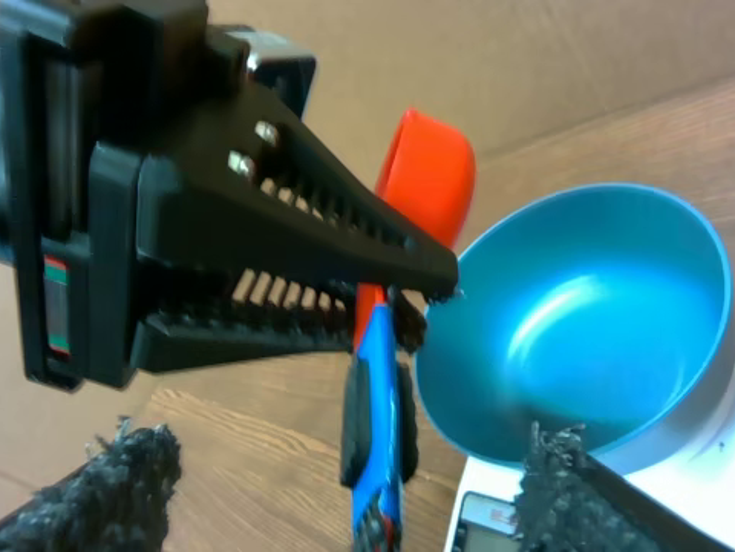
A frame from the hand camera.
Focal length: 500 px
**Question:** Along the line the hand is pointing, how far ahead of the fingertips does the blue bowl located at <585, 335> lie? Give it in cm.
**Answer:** Still 19.6 centimeters.

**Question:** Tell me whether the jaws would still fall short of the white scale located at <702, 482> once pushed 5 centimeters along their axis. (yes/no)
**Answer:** yes

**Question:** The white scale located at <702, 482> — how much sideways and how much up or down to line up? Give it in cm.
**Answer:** About 16.5 centimeters right and 11.7 centimeters down.

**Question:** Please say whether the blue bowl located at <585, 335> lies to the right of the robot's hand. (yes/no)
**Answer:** yes

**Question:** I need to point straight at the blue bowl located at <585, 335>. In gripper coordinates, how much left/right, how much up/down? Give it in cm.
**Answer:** Shift 14.3 centimeters right and 9.2 centimeters down.

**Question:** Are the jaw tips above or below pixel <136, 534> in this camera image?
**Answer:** In the camera image, the jaw tips are above pixel <136, 534>.

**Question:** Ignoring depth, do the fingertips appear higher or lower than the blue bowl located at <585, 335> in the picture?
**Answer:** The fingertips are lower in the picture.

